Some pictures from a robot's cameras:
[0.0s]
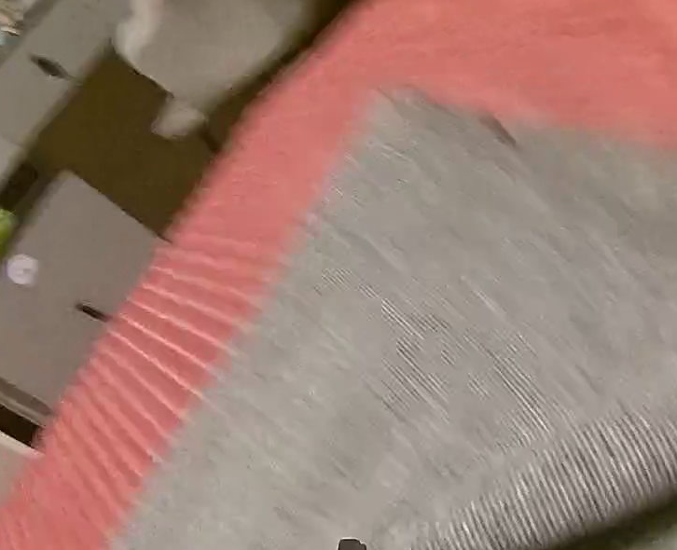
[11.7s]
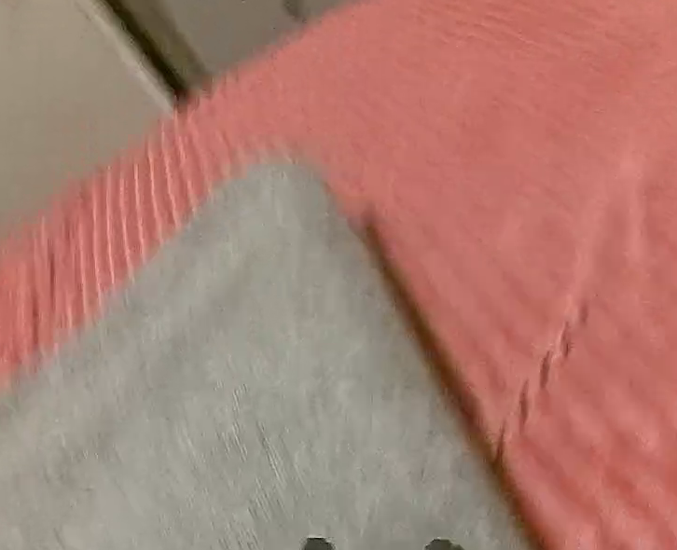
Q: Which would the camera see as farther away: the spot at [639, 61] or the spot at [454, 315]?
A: the spot at [639, 61]
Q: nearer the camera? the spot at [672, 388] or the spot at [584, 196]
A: the spot at [672, 388]
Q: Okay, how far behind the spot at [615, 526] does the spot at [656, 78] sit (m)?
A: about 0.14 meters
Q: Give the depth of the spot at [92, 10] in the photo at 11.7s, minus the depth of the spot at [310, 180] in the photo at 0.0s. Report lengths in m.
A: 1.12 meters
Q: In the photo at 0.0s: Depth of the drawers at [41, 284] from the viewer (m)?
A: about 1.30 meters
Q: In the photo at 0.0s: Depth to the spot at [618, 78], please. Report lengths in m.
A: about 0.23 meters
